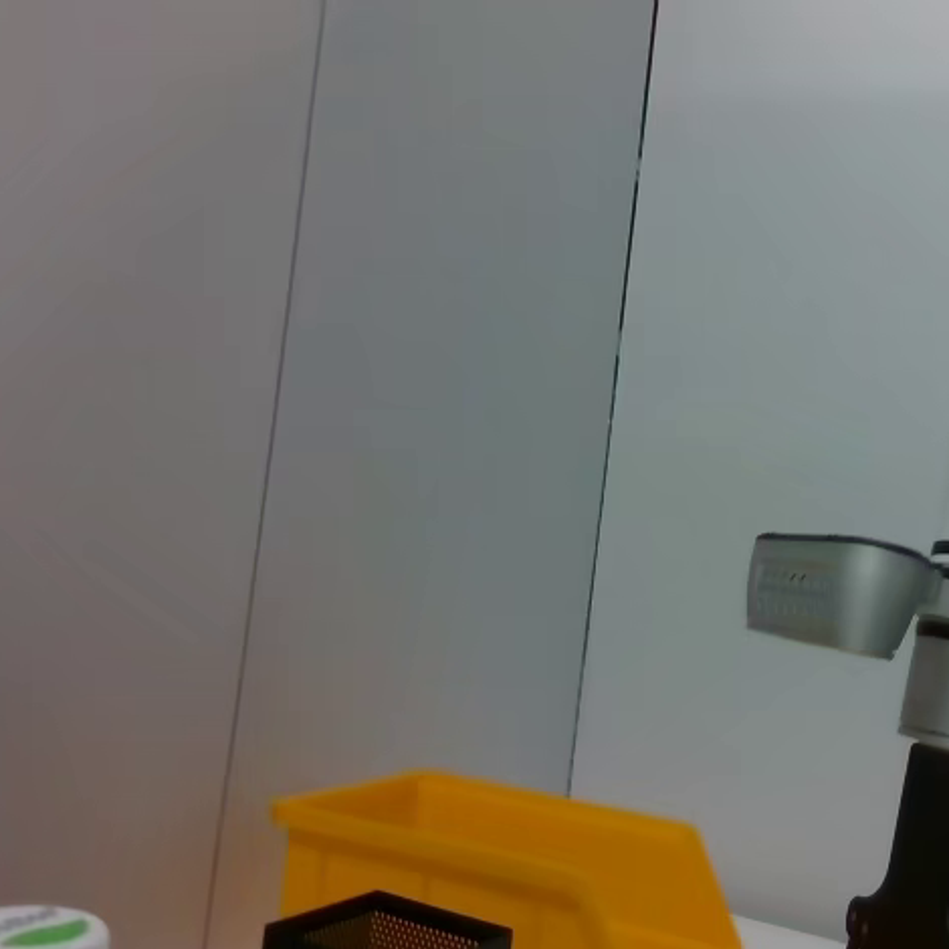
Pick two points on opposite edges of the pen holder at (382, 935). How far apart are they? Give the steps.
True size ≈ 9.7 cm
Opposite edges: (265, 929), (509, 929)
Size in pixels = 509 - 265 = 244 px
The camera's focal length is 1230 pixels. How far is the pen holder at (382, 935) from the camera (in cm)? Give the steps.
Depth = focal length · true size / size in pixels = 1230 · 9.7 / 244 = 48.9 cm
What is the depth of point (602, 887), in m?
0.685
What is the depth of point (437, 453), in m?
0.826
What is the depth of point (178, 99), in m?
0.609
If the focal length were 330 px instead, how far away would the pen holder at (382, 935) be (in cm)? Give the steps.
Depth = focal length · true size / size in pixels = 330 · 9.7 / 244 = 13.1 cm
